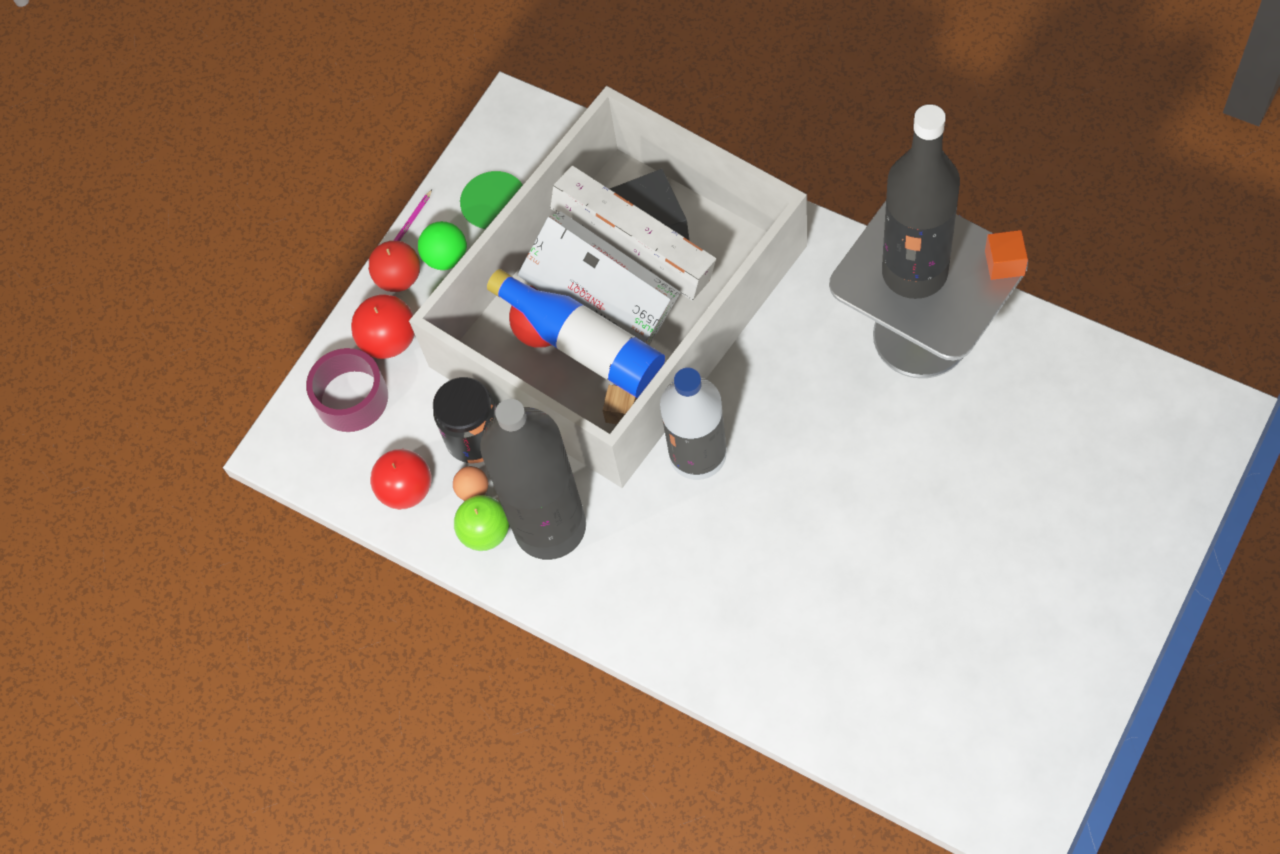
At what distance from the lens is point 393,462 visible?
212.5 cm

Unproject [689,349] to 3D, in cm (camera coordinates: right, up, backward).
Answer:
(5.8, 9.0, -210.2)

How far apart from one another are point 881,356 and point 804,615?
13.55 inches

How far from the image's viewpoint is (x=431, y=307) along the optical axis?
2.15 m

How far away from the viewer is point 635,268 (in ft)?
7.05

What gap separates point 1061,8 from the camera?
3.47 metres

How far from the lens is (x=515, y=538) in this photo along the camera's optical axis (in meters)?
2.12

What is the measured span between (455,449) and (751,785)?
0.99 m

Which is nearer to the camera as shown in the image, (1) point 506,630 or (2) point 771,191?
(2) point 771,191

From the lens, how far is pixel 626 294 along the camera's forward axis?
2141mm

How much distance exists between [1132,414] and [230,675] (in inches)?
63.62

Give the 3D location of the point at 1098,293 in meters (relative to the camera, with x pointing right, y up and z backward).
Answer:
(0.814, 0.237, -3.199)

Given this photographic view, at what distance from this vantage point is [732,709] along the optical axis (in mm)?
2029

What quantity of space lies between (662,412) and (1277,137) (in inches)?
70.06

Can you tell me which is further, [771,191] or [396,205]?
[396,205]

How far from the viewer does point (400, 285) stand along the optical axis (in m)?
2.27

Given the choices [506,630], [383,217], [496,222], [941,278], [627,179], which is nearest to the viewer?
[941,278]
